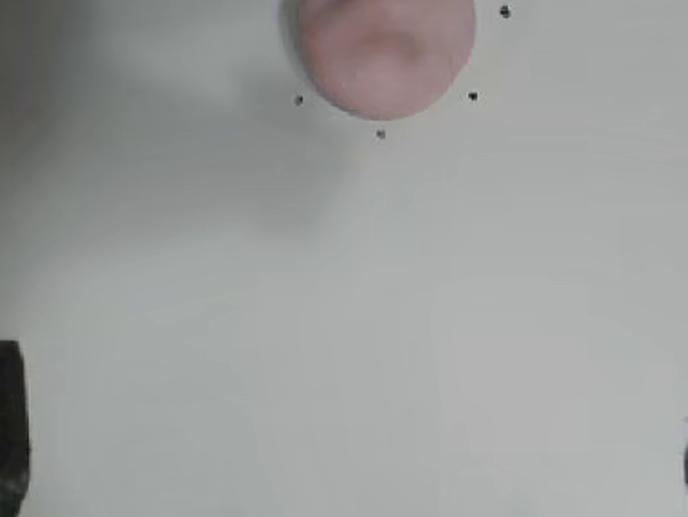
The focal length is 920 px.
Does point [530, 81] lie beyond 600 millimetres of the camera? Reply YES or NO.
NO
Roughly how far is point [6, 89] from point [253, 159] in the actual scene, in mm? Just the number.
103
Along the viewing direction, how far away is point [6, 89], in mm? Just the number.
365
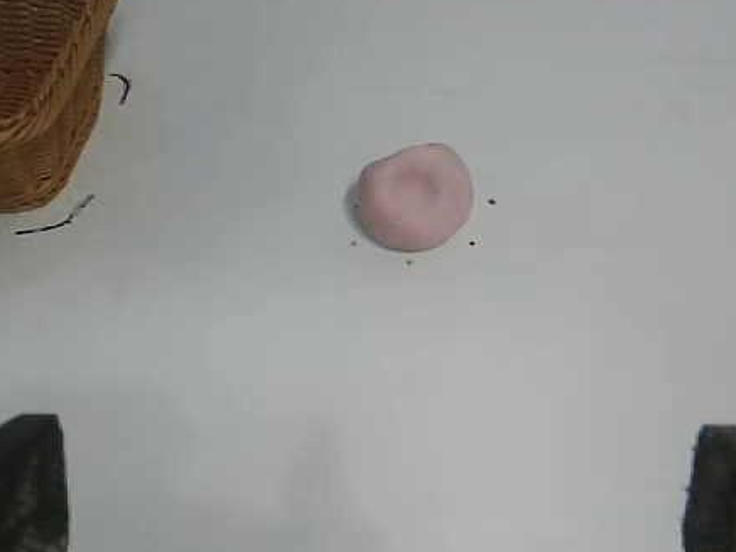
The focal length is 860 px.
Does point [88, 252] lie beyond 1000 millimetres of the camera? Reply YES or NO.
NO
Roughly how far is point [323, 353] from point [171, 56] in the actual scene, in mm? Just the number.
287
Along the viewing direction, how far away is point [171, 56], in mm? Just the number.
614
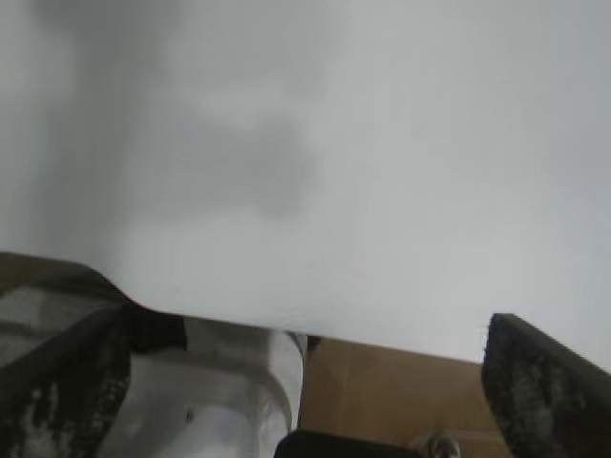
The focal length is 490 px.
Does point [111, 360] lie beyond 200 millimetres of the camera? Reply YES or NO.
NO
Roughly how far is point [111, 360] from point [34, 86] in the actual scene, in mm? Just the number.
265
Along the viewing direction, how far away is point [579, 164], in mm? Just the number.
301
